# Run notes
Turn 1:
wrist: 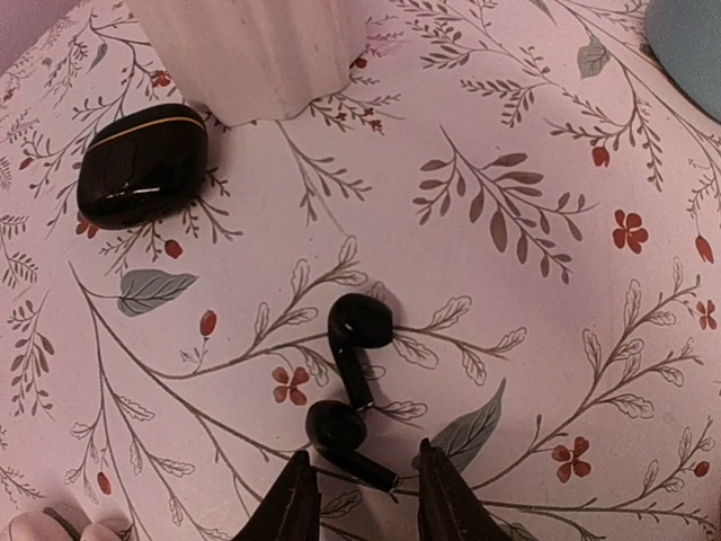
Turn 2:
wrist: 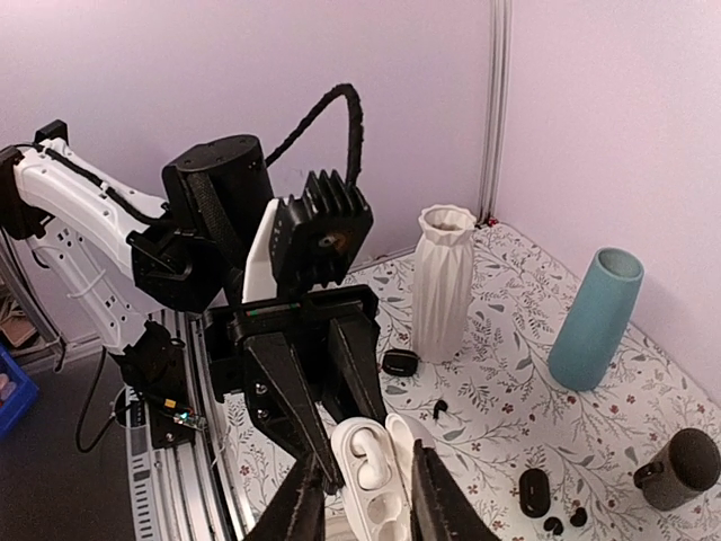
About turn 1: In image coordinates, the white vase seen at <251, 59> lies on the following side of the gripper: left.
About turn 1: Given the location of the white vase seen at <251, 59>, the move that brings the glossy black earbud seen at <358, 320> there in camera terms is 3.4 cm to the left, 7.9 cm up and 0.5 cm forward.
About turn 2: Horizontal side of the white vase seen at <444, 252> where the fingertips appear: left
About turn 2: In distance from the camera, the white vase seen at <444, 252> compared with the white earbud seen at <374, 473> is farther.
